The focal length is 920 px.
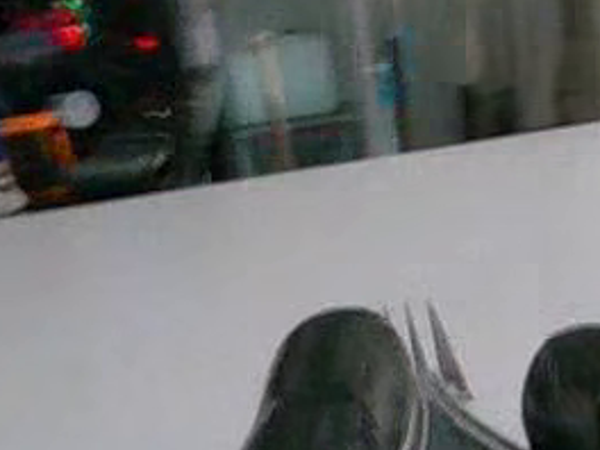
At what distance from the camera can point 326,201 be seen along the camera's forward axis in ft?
2.67

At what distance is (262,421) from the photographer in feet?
0.26

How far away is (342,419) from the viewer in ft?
0.25

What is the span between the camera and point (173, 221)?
82.7cm

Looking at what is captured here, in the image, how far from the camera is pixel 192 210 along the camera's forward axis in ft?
2.78

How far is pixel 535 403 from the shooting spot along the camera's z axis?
0.09 metres

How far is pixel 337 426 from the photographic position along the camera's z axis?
0.244 ft
